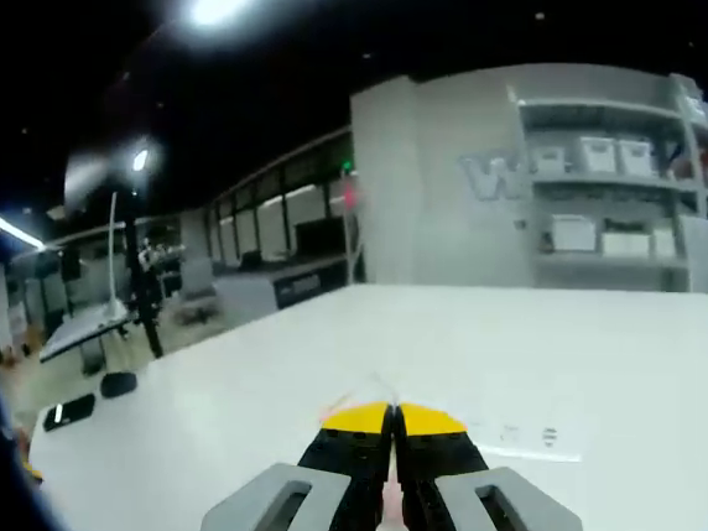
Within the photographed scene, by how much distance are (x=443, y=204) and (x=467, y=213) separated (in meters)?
0.241

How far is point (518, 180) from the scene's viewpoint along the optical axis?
1929 mm

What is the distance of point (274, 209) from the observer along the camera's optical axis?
14.123 ft

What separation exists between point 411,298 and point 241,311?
2.026 meters

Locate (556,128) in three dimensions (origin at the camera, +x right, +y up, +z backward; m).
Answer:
(1.654, 1.230, -1.512)

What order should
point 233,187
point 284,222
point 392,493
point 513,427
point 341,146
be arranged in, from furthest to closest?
1. point 233,187
2. point 284,222
3. point 341,146
4. point 513,427
5. point 392,493

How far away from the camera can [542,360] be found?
0.293 metres

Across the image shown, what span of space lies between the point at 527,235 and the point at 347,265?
1.786 meters

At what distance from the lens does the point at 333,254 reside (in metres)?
2.714

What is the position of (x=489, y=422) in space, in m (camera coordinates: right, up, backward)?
(0.138, -0.165, -0.212)

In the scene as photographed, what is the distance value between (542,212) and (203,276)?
3591 mm

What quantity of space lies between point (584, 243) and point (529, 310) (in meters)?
1.608

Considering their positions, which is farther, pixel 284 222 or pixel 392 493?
pixel 284 222

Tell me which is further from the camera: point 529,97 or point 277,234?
point 277,234

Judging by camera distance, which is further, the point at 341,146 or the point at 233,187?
the point at 233,187

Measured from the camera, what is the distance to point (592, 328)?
332mm

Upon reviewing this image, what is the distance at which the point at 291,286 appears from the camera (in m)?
2.151

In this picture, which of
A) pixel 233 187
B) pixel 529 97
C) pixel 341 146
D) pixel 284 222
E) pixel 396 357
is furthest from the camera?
pixel 233 187

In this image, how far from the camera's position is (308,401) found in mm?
310

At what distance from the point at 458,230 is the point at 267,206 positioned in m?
3.321

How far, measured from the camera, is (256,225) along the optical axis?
180.88 inches

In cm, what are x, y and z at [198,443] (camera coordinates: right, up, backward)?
(-19.6, -20.5, -22.0)

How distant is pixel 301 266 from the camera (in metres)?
2.245
